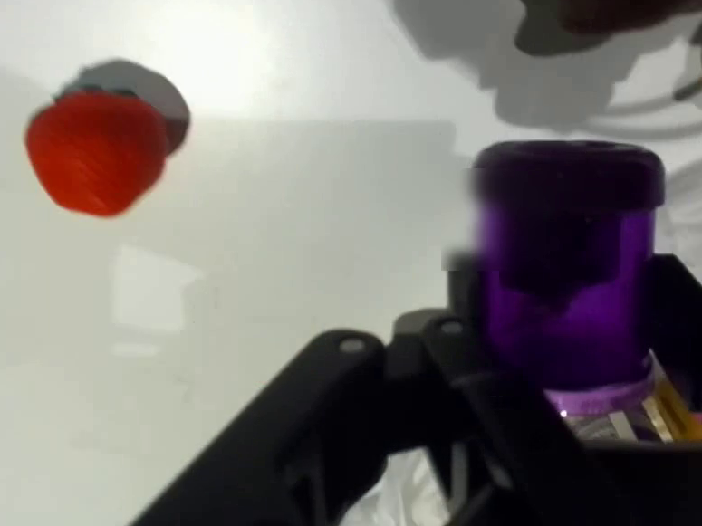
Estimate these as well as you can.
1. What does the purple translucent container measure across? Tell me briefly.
The purple translucent container: about 3.5 cm.
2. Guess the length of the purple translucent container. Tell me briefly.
Estimated 5.5 cm.
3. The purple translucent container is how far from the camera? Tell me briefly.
About 14.0 cm from the camera.
